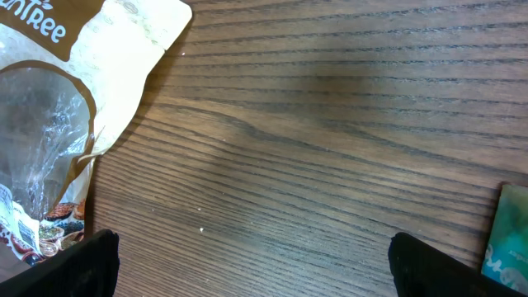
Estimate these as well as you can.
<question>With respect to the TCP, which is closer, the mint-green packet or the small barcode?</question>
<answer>The mint-green packet.</answer>
